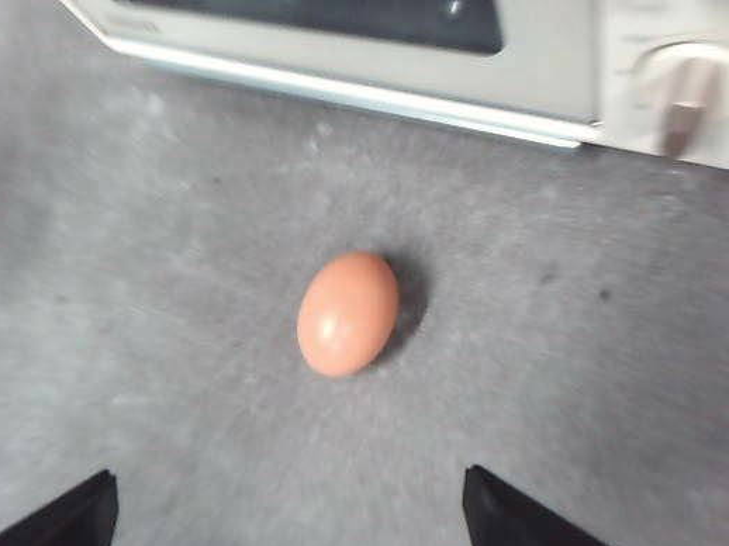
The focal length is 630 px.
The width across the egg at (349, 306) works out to 4 centimeters.
